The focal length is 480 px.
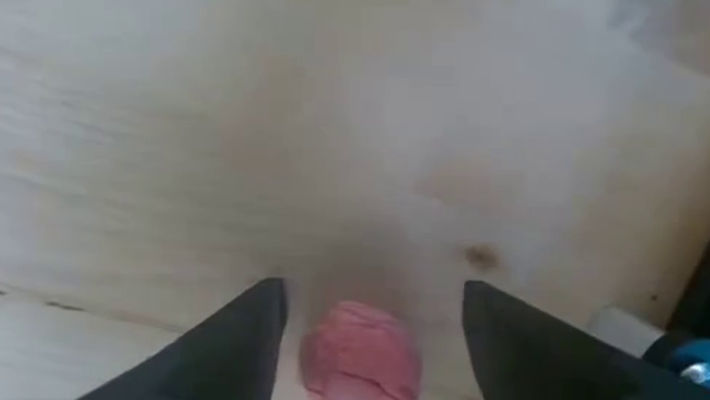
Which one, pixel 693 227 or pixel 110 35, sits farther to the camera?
pixel 693 227

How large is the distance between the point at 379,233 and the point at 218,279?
3.4 cm

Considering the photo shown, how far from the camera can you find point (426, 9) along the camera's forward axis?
0.090 metres

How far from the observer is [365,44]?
3.54 inches

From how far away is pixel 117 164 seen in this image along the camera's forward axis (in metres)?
0.088

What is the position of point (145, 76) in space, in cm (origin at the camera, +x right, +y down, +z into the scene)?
(-3.8, -2.2, 8.6)

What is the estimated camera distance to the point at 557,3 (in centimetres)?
9.3

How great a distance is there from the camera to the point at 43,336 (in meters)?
0.092

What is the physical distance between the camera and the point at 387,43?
90 millimetres

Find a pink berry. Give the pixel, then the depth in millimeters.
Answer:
[362, 368], 88 millimeters

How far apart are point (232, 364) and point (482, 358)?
0.164 feet

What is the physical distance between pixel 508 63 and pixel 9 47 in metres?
0.091

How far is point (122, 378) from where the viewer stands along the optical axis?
60 millimetres

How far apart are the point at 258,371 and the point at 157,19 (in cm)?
6.3

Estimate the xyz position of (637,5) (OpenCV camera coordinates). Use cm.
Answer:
(5.4, -3.7, 9.5)

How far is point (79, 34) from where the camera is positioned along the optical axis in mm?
84
